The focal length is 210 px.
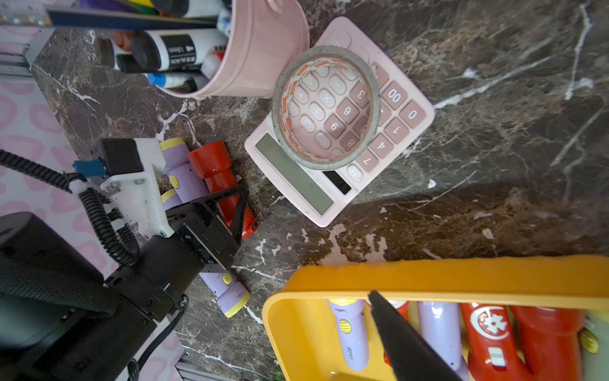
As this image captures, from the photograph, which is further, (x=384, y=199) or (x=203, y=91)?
(x=384, y=199)

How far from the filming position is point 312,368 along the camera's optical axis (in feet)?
1.015

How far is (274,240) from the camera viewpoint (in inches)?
11.39

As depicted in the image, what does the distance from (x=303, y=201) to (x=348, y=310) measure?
4.99 inches

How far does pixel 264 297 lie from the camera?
13.03 inches

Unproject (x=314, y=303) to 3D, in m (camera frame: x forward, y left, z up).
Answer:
(0.302, -0.022, -0.150)

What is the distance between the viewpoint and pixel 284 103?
192 millimetres

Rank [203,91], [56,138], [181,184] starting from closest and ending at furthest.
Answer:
[203,91]
[181,184]
[56,138]

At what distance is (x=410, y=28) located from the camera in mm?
190

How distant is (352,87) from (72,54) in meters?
0.526

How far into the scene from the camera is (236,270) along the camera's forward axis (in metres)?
0.336

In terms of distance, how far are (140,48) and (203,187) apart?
0.191 metres

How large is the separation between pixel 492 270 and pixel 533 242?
48mm

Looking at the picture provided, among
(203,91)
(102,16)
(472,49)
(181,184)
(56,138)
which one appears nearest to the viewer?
(102,16)

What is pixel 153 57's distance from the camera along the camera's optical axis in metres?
0.128

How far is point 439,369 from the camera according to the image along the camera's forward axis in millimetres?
60

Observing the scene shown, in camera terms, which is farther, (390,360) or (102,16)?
(102,16)

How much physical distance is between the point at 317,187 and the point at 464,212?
5.58 inches

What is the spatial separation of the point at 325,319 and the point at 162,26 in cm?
33.7

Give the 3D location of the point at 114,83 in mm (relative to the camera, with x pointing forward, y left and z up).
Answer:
(356, 309, 166)

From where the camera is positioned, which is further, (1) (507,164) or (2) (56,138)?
(2) (56,138)

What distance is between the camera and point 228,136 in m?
0.288

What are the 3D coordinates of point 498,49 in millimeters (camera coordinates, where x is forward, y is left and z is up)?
(174, -164, 107)
